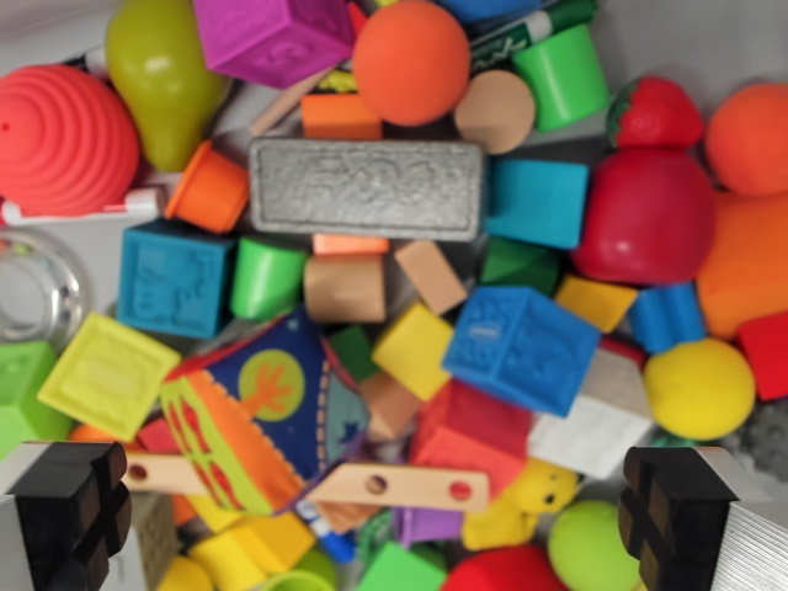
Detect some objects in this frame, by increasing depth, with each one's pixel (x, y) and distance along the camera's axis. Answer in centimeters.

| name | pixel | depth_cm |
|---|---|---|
| orange ball | [411, 62] | 29.5 |
| colorful fabric cube | [262, 418] | 29.5 |
| purple toy block | [277, 43] | 30.6 |
| blue toy block | [515, 345] | 31.7 |
| red plastic apple | [650, 214] | 31.9 |
| green plastic pear | [155, 60] | 31.9 |
| orange ball | [746, 139] | 33.0 |
| toy strawberry | [651, 111] | 33.4 |
| blue toy block | [538, 202] | 34.0 |
| green marker | [498, 46] | 34.1 |
| blue toy block | [175, 277] | 34.8 |
| yellow ball | [704, 389] | 35.0 |
| blue toy block | [661, 319] | 36.2 |
| wooden strip with holes | [356, 483] | 37.4 |
| wooden strip with holes | [153, 473] | 38.5 |
| purple toy block | [411, 525] | 38.7 |

